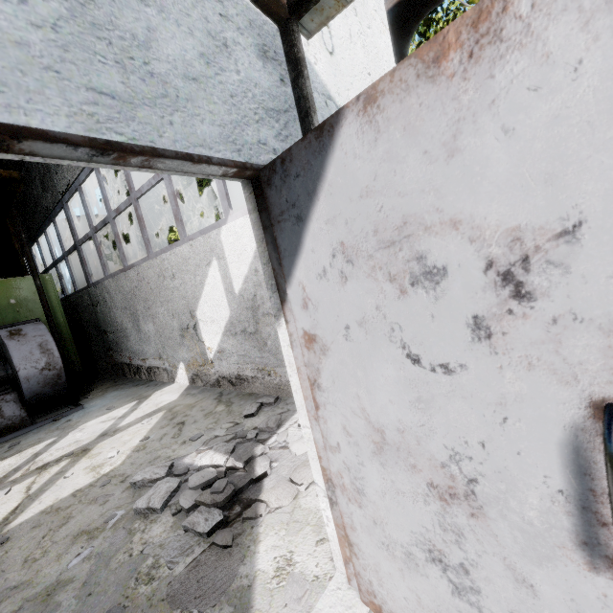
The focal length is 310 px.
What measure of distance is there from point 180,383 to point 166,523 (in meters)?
4.28

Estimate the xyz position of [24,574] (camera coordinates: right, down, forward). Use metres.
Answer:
(-2.09, 1.99, 2.27)

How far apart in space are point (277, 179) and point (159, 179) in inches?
194

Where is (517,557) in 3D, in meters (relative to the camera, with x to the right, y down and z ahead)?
(0.61, 0.73, 0.89)

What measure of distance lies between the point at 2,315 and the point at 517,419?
354 inches

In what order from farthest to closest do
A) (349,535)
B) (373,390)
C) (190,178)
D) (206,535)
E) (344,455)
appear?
(190,178), (206,535), (349,535), (344,455), (373,390)

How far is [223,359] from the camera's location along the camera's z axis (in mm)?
5234

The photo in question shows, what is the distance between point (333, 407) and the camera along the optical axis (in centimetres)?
135

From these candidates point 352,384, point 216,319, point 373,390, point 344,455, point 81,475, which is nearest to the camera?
point 373,390

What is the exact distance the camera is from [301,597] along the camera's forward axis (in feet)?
5.36

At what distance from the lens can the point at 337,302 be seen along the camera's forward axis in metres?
1.17

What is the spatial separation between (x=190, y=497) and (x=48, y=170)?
9969mm

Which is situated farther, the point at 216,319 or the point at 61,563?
the point at 216,319

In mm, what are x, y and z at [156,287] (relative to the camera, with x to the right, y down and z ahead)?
(-2992, -373, 6117)

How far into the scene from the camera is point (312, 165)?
1093 mm

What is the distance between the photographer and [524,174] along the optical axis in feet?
2.16

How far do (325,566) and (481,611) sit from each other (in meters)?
1.04

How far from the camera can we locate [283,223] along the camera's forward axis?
129 cm

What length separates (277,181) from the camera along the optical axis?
4.11ft

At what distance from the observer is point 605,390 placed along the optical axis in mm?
648

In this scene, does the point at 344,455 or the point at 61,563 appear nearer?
the point at 344,455

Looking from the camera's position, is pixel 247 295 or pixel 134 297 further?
pixel 134 297

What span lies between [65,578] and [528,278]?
328cm
